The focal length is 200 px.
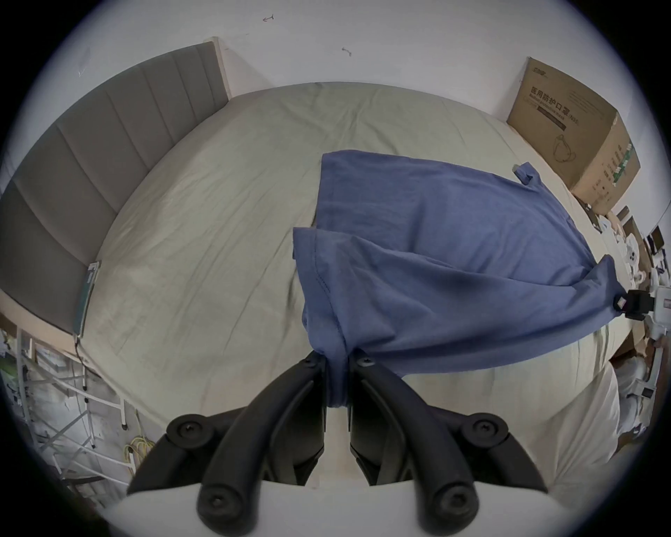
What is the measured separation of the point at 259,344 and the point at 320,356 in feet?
0.30

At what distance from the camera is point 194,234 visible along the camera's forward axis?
230mm

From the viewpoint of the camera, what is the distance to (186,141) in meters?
0.42

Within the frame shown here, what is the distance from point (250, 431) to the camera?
4.3cm

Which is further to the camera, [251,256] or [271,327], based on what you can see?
[251,256]

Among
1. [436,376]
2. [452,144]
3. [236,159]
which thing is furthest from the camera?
[452,144]

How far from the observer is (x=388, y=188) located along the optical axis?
254mm

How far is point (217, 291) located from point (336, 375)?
6.39 inches

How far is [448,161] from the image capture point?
30.4 centimetres

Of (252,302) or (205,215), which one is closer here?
(252,302)

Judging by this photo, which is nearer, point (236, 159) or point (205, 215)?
point (205, 215)

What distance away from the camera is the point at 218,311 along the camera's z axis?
0.585 ft

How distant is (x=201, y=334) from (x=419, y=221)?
10.81 inches

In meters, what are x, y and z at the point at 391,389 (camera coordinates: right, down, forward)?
(0.022, 0.047, 0.066)

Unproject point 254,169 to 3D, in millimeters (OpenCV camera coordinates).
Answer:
(-136, -169, 290)

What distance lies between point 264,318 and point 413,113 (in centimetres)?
62.5

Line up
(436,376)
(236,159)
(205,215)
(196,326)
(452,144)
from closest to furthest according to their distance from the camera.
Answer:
(436,376) < (196,326) < (205,215) < (236,159) < (452,144)

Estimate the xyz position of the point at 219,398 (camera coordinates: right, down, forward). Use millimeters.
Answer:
(-107, 119, 137)

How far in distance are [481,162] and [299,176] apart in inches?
15.37

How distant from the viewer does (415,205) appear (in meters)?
0.24

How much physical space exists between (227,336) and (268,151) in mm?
321

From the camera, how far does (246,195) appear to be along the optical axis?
0.26 metres

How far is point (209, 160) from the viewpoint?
12.70 inches
